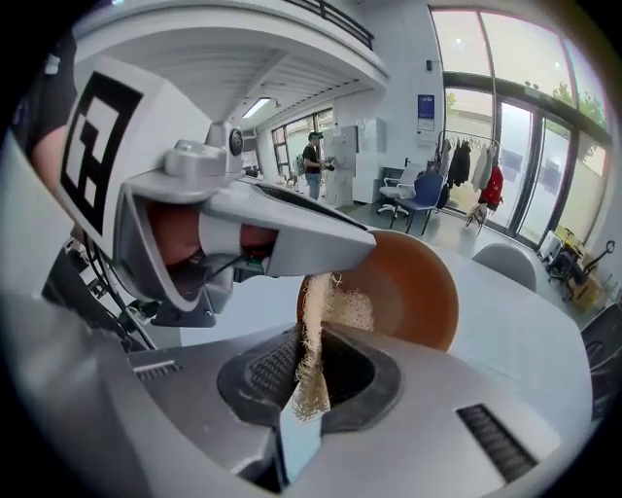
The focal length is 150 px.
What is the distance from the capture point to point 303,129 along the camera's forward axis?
353.3 cm

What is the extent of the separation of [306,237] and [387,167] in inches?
128.40

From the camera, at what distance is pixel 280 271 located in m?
0.07

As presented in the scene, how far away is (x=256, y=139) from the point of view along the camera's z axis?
4.39 meters

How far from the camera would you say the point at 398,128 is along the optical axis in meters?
2.07

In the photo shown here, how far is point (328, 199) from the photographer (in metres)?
3.63

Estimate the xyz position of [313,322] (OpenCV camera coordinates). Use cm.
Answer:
(0.0, 5.1, 9.5)

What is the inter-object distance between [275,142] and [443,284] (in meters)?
5.83

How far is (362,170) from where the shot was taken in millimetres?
2729

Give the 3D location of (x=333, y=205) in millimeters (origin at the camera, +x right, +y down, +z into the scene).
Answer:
(506, -1105, 3626)

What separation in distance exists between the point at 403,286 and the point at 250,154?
19.303 ft

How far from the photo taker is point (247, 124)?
3682mm

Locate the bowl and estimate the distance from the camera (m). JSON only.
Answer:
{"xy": [412, 280], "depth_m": 0.108}

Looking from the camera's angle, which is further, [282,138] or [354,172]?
[282,138]

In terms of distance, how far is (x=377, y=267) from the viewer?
0.391ft

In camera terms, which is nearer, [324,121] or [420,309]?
[420,309]

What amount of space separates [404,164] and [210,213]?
3.34 metres

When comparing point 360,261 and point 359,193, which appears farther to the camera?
point 359,193
